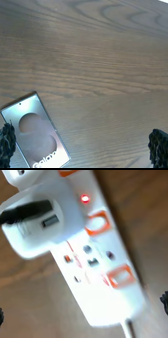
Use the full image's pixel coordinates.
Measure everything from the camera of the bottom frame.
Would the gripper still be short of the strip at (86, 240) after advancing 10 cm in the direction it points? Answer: No.
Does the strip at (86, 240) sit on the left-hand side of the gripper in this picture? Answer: No.
